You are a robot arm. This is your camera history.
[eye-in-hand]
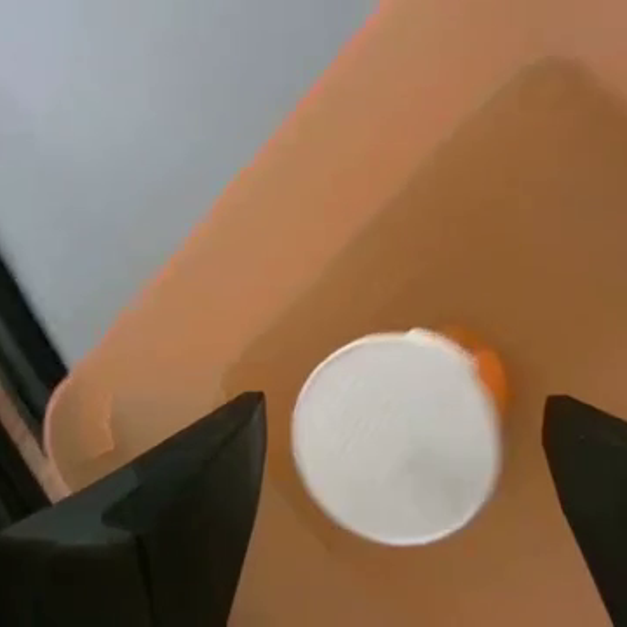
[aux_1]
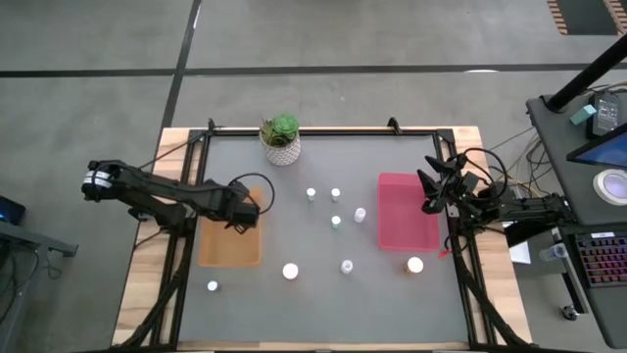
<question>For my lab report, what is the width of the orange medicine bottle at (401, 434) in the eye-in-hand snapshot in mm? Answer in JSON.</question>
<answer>{"value_mm": 48}</answer>
